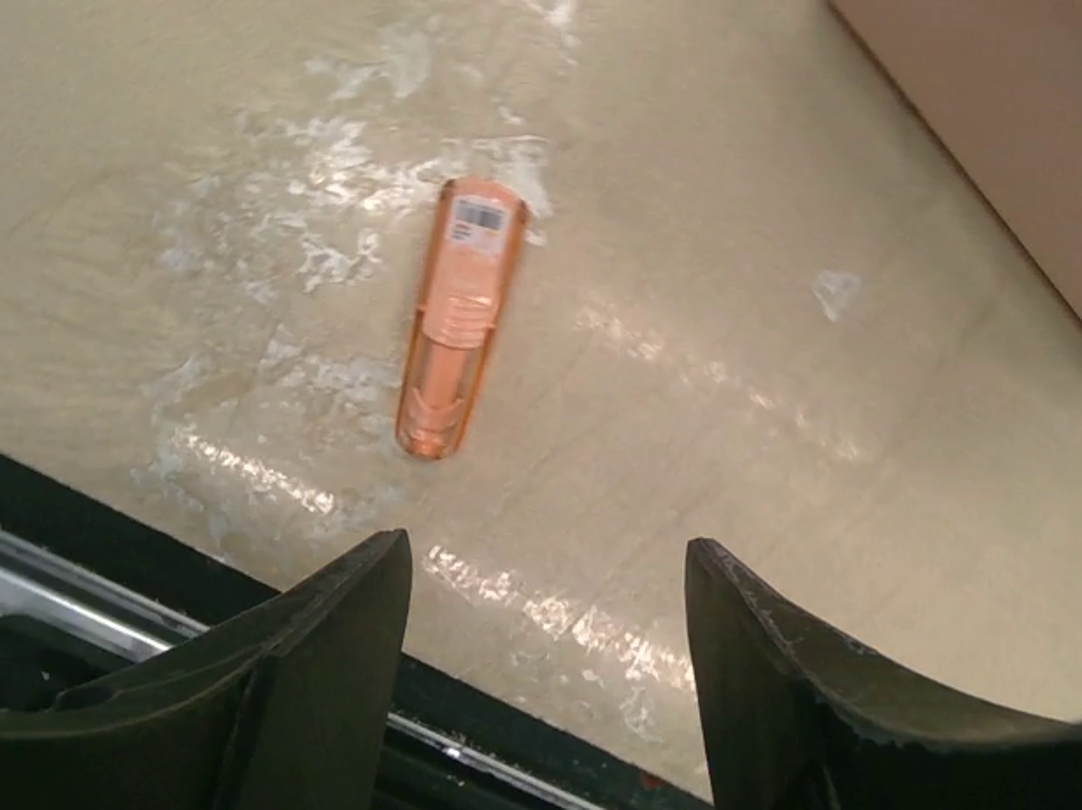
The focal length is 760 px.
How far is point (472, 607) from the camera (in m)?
0.256
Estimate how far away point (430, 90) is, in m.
0.226
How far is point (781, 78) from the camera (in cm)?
24.0
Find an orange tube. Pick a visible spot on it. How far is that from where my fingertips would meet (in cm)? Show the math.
Where the fingertips would meet: pixel (547, 549), depth ≈ 14.8 cm
Orange tube: pixel (455, 316), depth ≈ 22.5 cm
Ahead = object depth − fingertip depth = 22.5 − 14.8 = 7.7 cm
Right of the fingertips ≈ -3.1 cm
Down from the fingertips ≈ -5.6 cm
Distance = √(ahead² + right² + down²) = √(7.7² + (-3.1)² + (-5.6)²) = 10.0 cm
